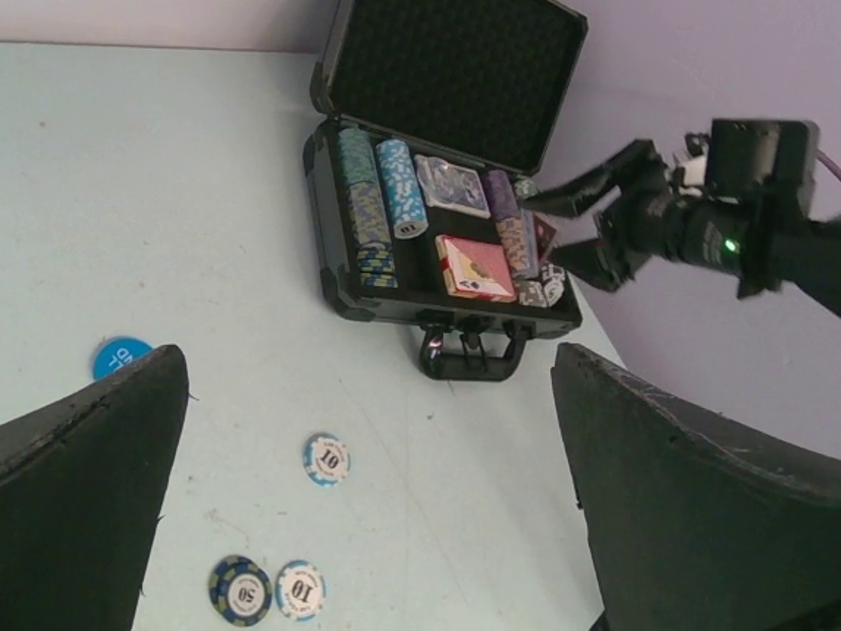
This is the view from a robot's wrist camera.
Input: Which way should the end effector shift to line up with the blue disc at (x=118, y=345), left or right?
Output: Pretty sure it's left.
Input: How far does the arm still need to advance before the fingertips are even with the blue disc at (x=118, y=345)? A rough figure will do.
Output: 7 in.
